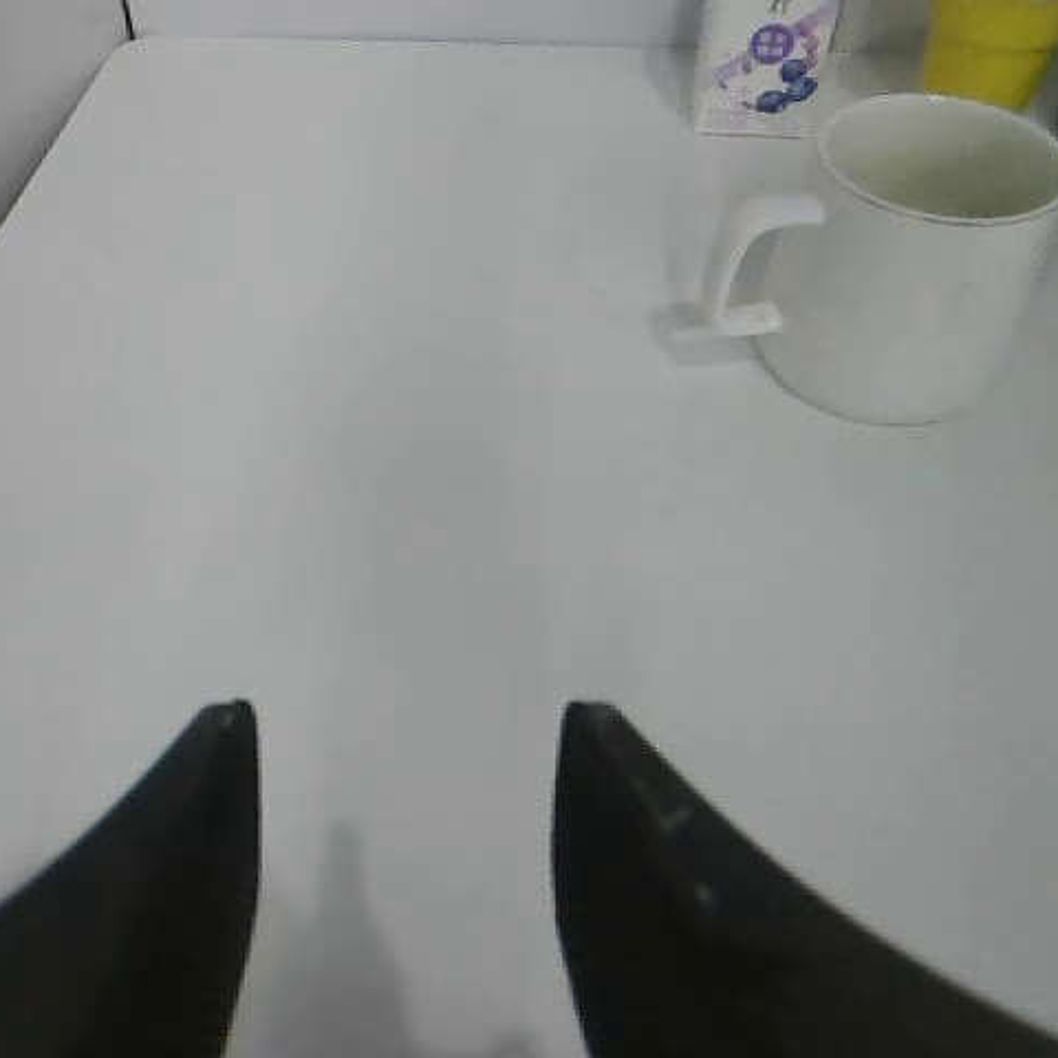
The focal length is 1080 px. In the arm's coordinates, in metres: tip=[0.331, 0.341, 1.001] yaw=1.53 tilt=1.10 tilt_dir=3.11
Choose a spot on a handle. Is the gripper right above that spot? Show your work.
Handle: pixel (761, 214)
Going straight down, the gripper lands: below the image
Gap right in the image: about 0.127 m
Gap up in the image: about 0.270 m
Image right, in the arm's axes = (cos(yaw), sin(yaw)) = (cos(1.53), sin(1.53)) = (0.041, 0.999)
Image up, in the arm's axes = (-sin(yaw), cos(yaw)) = (-0.999, 0.041)
Move = gap right * image right + gap up * image up = 0.127 * (0.041, 0.999) + 0.270 * (-0.999, 0.041) = (-0.265, 0.138) m
Target = tip + move = (0.331, 0.341) + (-0.265, 0.138) = (0.066, 0.479) m
Distance to move = sqrt((-0.265)^2 + 0.138^2) = 0.299 m
Lined up (within 0.02 m)? 0.299 >= 0.02, so no
